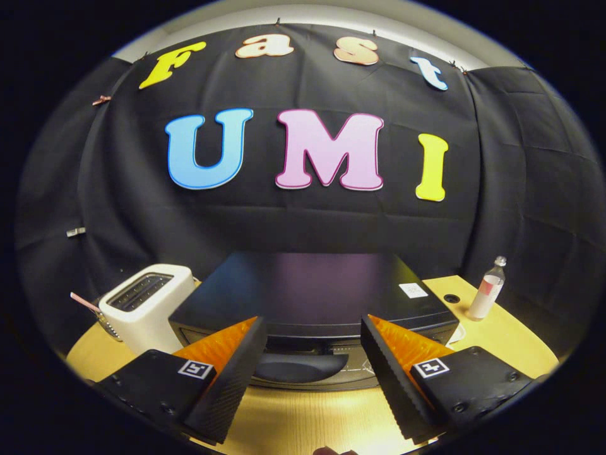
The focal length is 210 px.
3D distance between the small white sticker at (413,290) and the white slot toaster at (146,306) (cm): 35.9
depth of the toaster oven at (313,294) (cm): 23.2
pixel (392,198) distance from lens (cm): 67.9
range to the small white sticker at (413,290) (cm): 22.4
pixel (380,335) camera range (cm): 9.9
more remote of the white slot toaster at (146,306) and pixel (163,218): pixel (163,218)
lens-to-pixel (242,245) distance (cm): 65.8
